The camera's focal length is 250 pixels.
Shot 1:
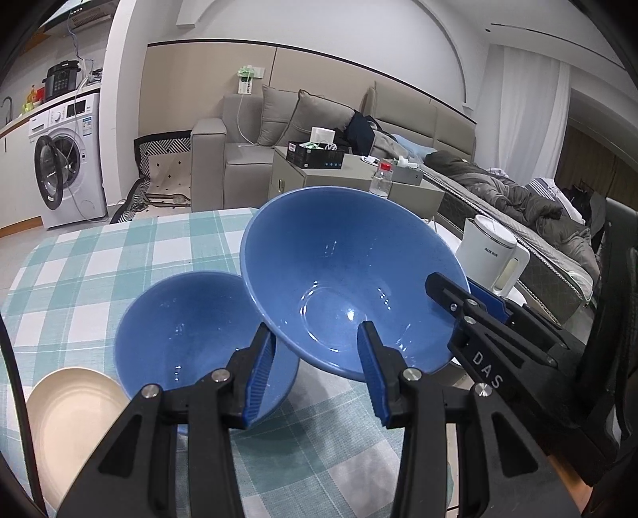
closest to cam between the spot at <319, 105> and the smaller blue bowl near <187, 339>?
The smaller blue bowl near <187, 339>
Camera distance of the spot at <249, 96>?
Around 142.2 cm
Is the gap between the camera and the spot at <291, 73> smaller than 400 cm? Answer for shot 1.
Yes
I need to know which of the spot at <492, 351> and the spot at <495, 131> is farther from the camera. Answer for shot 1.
The spot at <495, 131>
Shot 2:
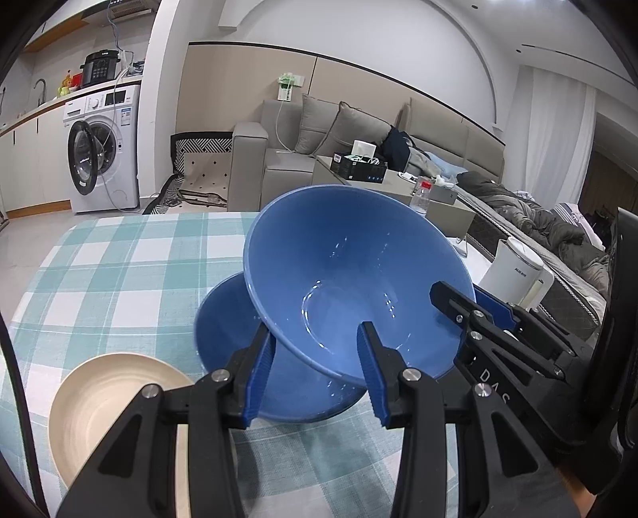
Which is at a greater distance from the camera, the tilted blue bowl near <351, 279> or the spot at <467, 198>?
The spot at <467, 198>
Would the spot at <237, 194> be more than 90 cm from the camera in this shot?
Yes
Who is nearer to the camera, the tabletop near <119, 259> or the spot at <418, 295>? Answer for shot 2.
The spot at <418, 295>
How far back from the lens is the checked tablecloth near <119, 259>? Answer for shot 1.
Around 34.5 cm
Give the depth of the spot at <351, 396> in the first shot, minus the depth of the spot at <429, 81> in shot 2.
-147.0 cm
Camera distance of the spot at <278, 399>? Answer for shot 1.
Around 16.1 cm
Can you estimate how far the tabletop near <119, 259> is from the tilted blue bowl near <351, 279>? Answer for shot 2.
Around 40.9 cm
